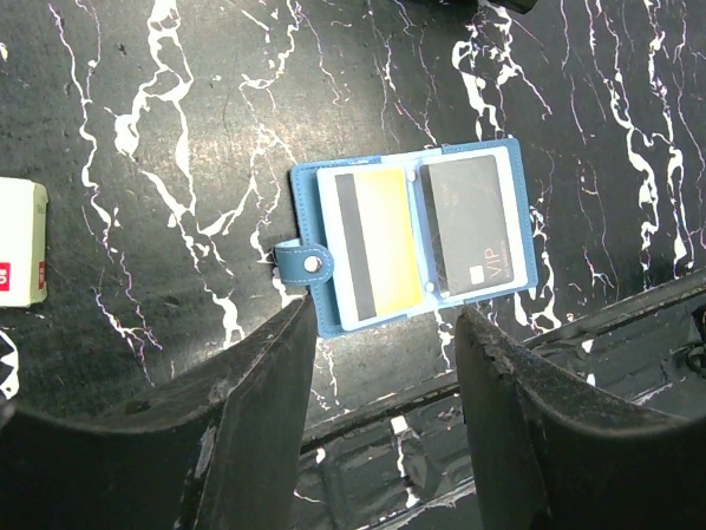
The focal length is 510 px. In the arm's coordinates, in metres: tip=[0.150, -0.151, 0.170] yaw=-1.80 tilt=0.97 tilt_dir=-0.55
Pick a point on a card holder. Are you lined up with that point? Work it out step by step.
Card holder: at (304, 257)
Going straight down, the gripper lands at: (268, 287)
Gap right in the picture ≈ 0.012 m
Gap up in the picture ≈ 0.017 m
Picture right, in the arm's axes = (cos(yaw), sin(yaw)) = (cos(-1.80), sin(-1.80)) = (-0.227, -0.974)
Picture up, in the arm's axes = (-sin(yaw), cos(yaw)) = (0.974, -0.227)
Move = gap right × picture right + gap up × picture up = 0.012 × (-0.227, -0.974) + 0.017 × (0.974, -0.227) = (0.014, -0.016) m
Goal = tip + move = (0.150, -0.151) + (0.014, -0.016) = (0.164, -0.167) m
Distance to move = √(0.014² + (-0.016)²) = 0.021 m
Lined up (within 0.02 m)? 0.021 ≥ 0.02, so no
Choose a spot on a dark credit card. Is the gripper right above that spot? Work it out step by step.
Dark credit card: at (463, 198)
Going straight down, the gripper lands at: (268, 287)
Gap right in the picture ≈ 0.119 m
Gap up in the picture ≈ 0.056 m
Picture right, in the arm's axes = (cos(yaw), sin(yaw)) = (cos(-1.80), sin(-1.80)) = (-0.227, -0.974)
Picture up, in the arm's axes = (-sin(yaw), cos(yaw)) = (0.974, -0.227)
Move = gap right × picture right + gap up × picture up = 0.119 × (-0.227, -0.974) + 0.056 × (0.974, -0.227) = (0.028, -0.129) m
Goal = tip + move = (0.150, -0.151) + (0.028, -0.129) = (0.178, -0.280) m
Distance to move = √(0.028² + (-0.129)²) = 0.132 m
Lined up (within 0.02 m)? 0.132 ≥ 0.02, so no
